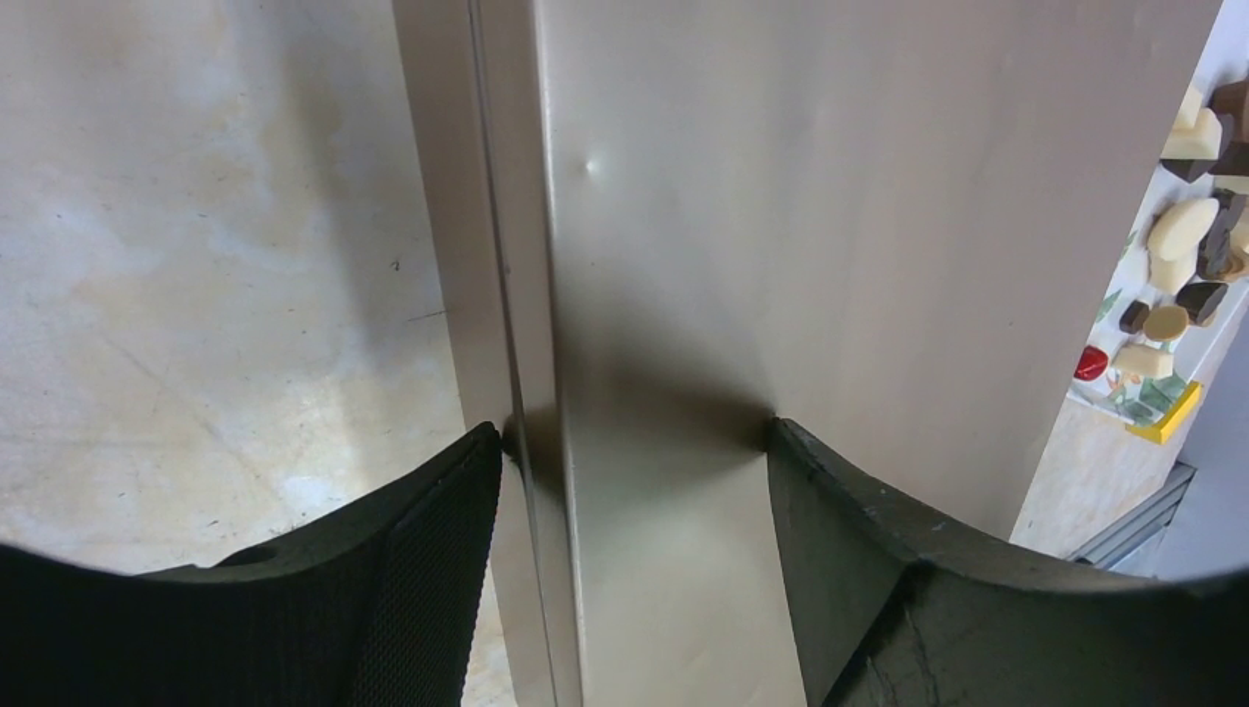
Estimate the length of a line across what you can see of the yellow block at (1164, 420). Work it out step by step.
Physical size: about 5.6 cm
Opposite edges: (1140, 437), (1199, 398)
Size in pixels = sqrt((1199 - 1140)^2 + (437 - 398)^2) = 71 px
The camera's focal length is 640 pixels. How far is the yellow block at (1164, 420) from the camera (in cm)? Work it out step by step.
Distance from the camera = focal length * physical size / size in pixels = 640 * 5.6 / 71 = 50.5 cm
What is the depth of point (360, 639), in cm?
7.1
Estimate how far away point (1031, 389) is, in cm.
20.9
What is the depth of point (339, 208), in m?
0.146
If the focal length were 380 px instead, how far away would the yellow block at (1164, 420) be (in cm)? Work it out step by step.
Distance from the camera = focal length * physical size / size in pixels = 380 * 5.6 / 71 = 30.0 cm
